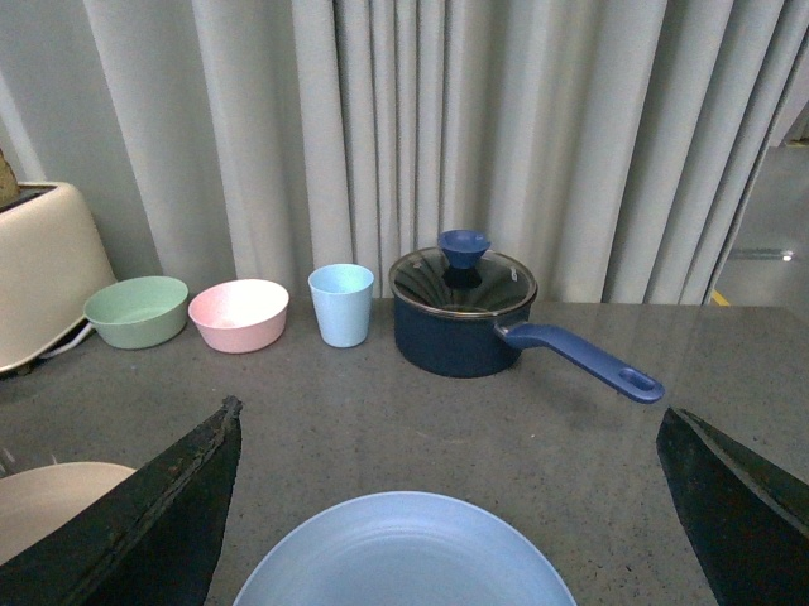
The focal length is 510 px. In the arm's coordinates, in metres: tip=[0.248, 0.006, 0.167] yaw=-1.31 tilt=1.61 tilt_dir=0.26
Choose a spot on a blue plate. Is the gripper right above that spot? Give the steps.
Blue plate: pixel (405, 549)
Going straight down, the gripper lands: below the image
Error right in the image ≈ -0.015 m
Error up in the image ≈ 0.168 m
Image right, in the arm's axes = (cos(yaw), sin(yaw)) = (cos(-1.31), sin(-1.31)) = (0.258, -0.966)
Image up, in the arm's axes = (-sin(yaw), cos(yaw)) = (0.966, 0.258)
Move = error right × image right + error up × image up = -0.015 × (0.258, -0.966) + 0.168 × (0.966, 0.258) = (0.158, 0.058) m
Target = tip + move = (0.248, 0.006) + (0.158, 0.058) = (0.406, 0.064) m
Length of the move = √(0.158² + 0.058²) = 0.168 m
Lined up (within 0.02 m)? 0.168 ≥ 0.02, so no
